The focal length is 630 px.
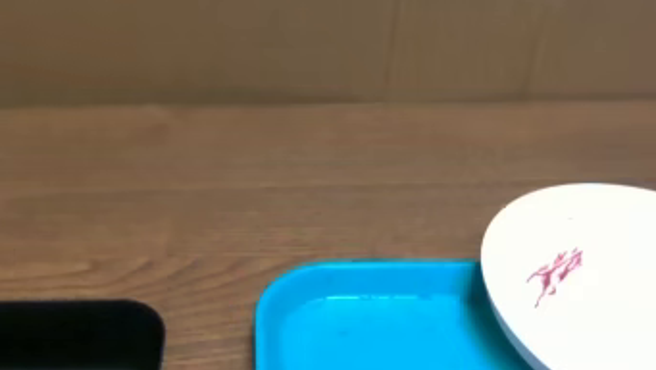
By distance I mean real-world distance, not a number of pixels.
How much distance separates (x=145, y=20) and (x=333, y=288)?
0.345m

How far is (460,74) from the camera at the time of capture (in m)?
0.630

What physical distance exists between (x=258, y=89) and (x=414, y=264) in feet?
1.010

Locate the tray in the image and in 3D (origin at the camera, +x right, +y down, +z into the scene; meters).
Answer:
[347,342], at (0.009, 0.083, 0.336)

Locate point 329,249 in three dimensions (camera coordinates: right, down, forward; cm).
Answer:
(0.0, 4.2, 41.2)

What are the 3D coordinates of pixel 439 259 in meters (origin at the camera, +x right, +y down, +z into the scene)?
(0.071, 0.048, 0.412)

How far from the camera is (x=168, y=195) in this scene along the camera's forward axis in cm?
45.7

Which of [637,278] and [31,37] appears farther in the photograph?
[31,37]

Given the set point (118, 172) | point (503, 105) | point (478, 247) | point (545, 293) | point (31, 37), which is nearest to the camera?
point (545, 293)

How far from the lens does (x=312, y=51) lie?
0.601m

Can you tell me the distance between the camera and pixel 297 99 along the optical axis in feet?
2.060

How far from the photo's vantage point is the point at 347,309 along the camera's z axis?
14.11 inches

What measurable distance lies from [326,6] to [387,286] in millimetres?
308

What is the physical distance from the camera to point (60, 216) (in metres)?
0.425

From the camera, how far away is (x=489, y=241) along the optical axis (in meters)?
0.364

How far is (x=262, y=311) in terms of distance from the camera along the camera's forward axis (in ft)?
1.107

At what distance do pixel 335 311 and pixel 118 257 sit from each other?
0.145 meters

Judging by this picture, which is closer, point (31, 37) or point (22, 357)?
point (22, 357)
